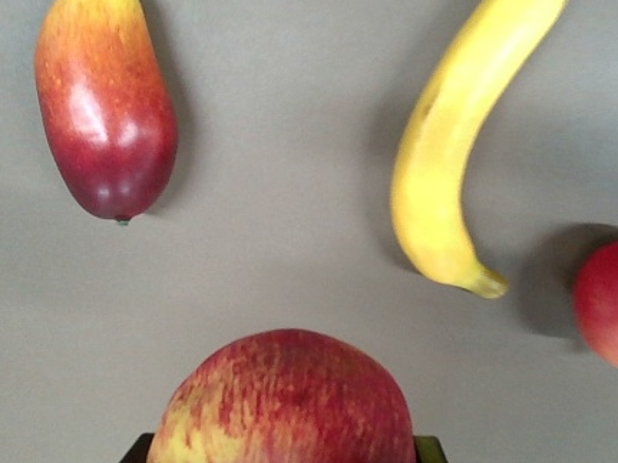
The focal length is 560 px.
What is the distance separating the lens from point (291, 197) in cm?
34.3

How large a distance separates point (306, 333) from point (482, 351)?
24.7 cm

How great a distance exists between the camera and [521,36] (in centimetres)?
28.0

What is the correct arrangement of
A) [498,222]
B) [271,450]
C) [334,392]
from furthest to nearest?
[498,222] → [334,392] → [271,450]

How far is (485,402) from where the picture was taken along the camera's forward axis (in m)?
0.377

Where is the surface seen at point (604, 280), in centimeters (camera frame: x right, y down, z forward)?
(16.3, 2.7, 30.0)

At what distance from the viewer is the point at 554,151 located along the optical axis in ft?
1.083

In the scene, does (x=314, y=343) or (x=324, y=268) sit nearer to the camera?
(x=314, y=343)

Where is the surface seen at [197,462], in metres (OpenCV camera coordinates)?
(-0.023, 0.048, 0.113)

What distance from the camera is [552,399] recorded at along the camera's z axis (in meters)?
0.374

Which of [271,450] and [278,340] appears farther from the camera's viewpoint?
[278,340]

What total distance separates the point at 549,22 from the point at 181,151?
0.213 meters

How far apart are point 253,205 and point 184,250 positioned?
0.053m

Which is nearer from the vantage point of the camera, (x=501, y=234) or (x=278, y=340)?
(x=278, y=340)

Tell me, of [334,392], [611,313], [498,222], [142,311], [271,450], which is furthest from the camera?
[142,311]

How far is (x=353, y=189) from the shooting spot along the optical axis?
1.117 feet

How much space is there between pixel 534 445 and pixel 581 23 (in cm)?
27.9

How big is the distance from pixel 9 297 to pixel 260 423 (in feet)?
1.024

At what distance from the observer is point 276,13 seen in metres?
0.315

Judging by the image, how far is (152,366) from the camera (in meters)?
0.377

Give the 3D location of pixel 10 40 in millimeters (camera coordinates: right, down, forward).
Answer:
(-169, -107, 323)

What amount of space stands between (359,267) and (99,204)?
15.8cm

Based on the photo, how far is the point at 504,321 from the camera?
1.181 feet
